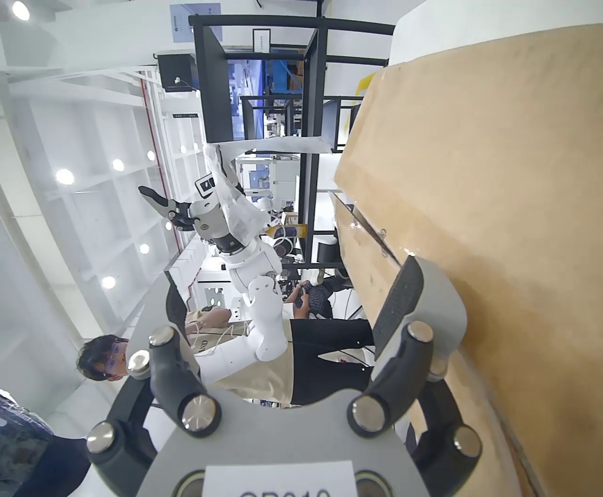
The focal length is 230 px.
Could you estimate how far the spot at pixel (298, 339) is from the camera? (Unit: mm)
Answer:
Somewhere near 863 millimetres.
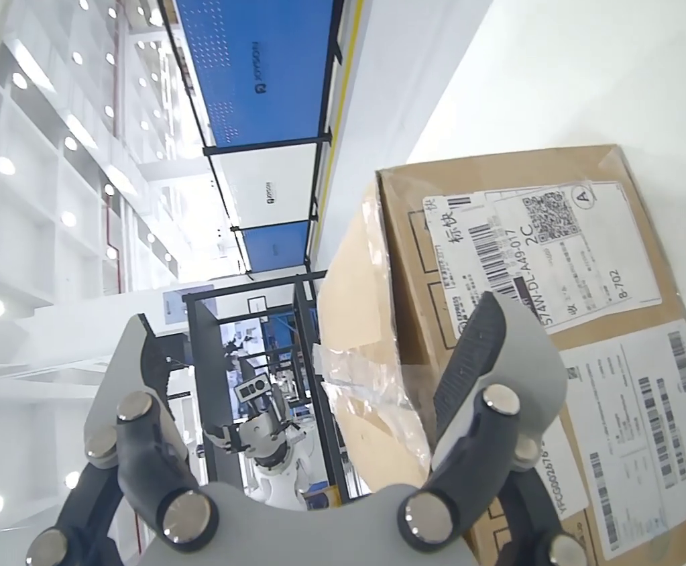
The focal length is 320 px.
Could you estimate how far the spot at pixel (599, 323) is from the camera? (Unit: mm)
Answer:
Somewhere near 162 millimetres.
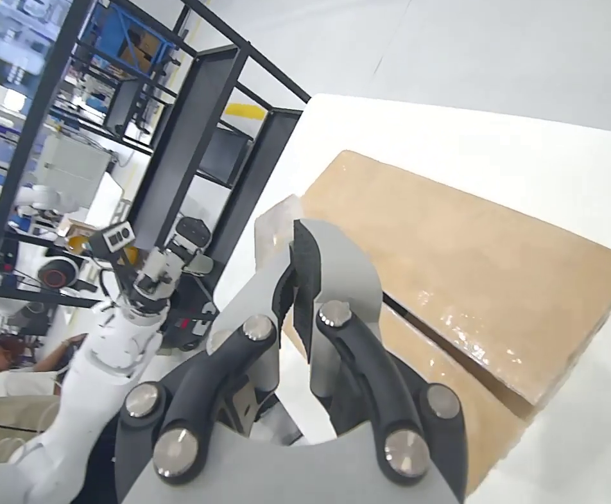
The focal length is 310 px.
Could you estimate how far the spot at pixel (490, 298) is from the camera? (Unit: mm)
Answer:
Somewhere near 228 millimetres.
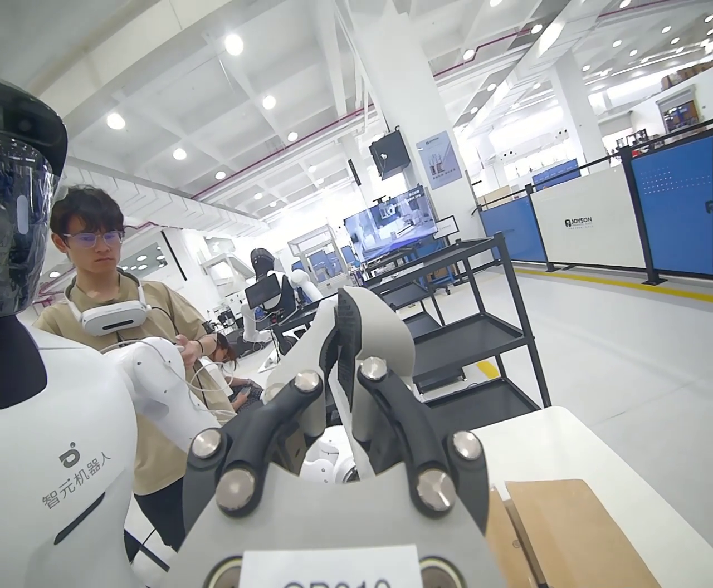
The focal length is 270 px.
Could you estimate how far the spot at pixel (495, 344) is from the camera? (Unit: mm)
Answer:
Somewhere near 896 millimetres.
